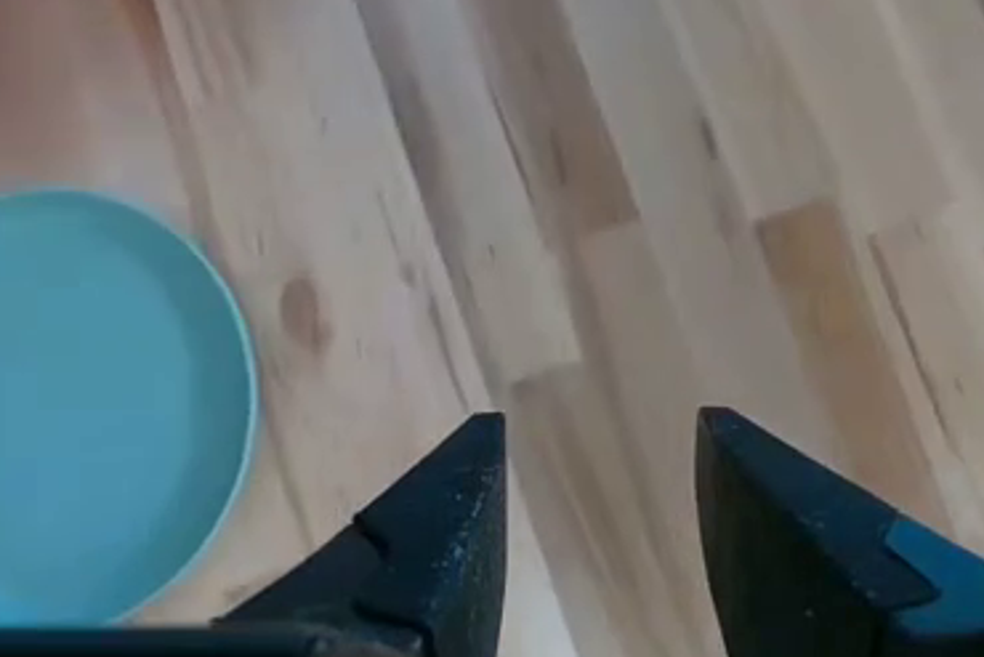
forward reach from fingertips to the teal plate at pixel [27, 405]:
24 centimeters
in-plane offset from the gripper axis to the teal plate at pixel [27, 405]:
left 22 centimeters / down 12 centimeters
